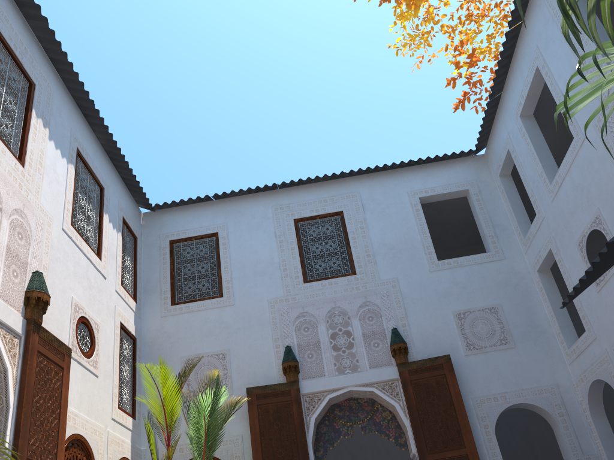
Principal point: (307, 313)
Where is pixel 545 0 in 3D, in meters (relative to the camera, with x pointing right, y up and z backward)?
(2.18, 2.85, -4.79)

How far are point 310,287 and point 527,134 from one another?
2893 millimetres

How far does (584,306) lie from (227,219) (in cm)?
430

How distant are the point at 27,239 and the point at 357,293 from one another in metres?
3.52

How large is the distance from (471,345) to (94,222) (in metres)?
4.23

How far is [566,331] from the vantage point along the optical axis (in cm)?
560

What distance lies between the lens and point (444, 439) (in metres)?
5.28

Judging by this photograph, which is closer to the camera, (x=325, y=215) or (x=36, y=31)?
(x=36, y=31)

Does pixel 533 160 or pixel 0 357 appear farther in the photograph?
pixel 533 160

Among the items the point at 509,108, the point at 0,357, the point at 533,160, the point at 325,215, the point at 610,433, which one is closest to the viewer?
the point at 0,357

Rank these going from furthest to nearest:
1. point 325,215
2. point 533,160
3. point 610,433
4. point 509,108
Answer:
1. point 325,215
2. point 509,108
3. point 533,160
4. point 610,433

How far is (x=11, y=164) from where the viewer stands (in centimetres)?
396

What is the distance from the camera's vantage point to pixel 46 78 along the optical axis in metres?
4.80

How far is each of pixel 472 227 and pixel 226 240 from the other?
4.13 metres

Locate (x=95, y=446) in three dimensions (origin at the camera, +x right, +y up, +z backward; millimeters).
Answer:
(-1834, -1161, -4557)

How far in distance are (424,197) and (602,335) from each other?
2852 mm

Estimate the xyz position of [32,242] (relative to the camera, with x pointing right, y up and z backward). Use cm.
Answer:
(-213, 55, -408)

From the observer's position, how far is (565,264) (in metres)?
5.28

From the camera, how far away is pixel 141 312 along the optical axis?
636 cm

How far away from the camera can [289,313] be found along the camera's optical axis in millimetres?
6173

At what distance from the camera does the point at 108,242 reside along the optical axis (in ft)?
18.6

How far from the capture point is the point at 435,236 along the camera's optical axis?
28.1ft
